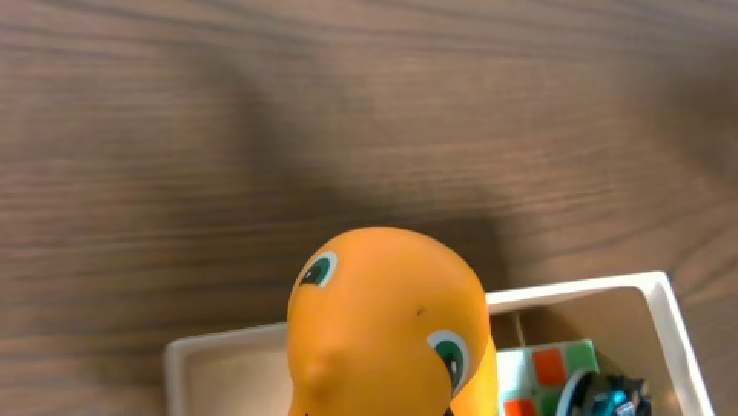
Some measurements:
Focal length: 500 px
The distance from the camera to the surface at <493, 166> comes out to 32.1 cm.
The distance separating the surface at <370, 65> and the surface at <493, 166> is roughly 10.2 cm.
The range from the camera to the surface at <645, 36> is 41.9 cm.
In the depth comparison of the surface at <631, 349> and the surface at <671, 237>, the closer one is the surface at <631, 349>.
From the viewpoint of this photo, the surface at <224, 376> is 23.0 cm away.
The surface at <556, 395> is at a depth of 20.8 cm.
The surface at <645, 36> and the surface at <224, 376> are 41.8 cm apart.
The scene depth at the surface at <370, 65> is 32.0 cm.
